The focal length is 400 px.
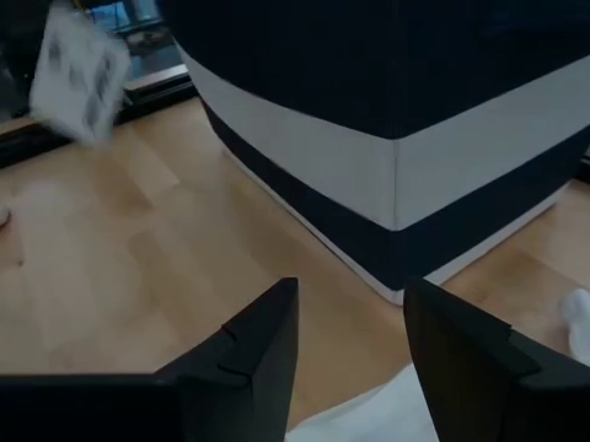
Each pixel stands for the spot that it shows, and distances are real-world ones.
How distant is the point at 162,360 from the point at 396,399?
164mm

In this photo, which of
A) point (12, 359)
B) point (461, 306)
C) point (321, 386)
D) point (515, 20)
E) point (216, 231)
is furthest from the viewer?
point (216, 231)

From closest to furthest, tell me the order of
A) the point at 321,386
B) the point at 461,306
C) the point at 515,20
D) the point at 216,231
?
the point at 461,306, the point at 515,20, the point at 321,386, the point at 216,231

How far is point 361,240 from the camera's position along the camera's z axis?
26.9cm

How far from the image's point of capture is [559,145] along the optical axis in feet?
0.92

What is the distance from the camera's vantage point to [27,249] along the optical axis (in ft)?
1.37

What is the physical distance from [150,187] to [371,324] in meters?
0.31

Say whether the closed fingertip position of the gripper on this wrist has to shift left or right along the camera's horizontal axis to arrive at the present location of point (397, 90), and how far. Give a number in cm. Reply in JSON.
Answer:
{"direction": "right", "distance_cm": 2.7}

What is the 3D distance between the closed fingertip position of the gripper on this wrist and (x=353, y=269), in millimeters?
211

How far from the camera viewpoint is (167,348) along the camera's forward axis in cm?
29.9

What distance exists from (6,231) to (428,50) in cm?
47.0

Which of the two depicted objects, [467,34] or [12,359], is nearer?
[467,34]

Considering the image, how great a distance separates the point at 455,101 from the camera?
19.0 cm

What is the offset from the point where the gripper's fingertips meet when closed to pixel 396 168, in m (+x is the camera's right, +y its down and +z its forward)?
(0.034, -0.045, 0.090)

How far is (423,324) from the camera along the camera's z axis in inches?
3.49

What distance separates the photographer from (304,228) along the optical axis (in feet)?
1.25

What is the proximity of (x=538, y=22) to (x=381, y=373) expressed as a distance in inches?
8.34

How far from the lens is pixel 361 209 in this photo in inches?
9.54

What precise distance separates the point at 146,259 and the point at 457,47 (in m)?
0.31

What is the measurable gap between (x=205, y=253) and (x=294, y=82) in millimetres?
199

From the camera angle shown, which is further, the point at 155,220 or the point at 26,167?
the point at 26,167

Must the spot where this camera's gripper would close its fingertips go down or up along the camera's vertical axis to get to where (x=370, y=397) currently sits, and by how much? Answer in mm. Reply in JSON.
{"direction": "down", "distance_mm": 87}

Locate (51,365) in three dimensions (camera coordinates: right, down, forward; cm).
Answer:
(-17.8, 10.6, 30.3)

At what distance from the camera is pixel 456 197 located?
0.24 meters

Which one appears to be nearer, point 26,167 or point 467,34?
point 467,34

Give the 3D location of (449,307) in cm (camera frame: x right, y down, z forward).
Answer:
(3.3, 1.8, 8.3)

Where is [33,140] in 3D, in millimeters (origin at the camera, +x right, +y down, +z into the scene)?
(-364, -112, 582)
